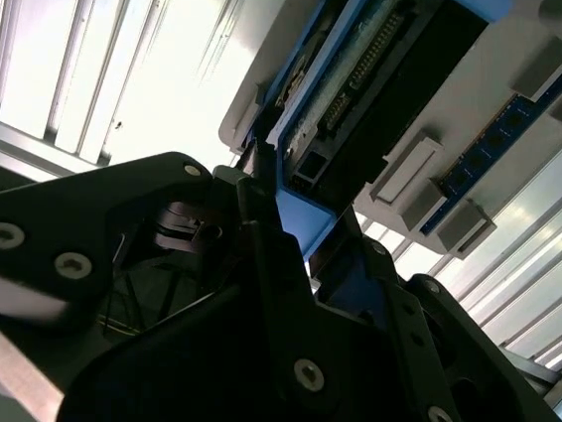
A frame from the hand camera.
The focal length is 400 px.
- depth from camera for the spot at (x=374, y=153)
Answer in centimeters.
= 11.0
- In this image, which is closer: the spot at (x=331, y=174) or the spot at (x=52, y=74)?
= spot at (x=331, y=174)
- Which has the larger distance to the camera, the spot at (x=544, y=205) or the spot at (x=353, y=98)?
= spot at (x=544, y=205)
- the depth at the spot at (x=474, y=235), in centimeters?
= 28.6
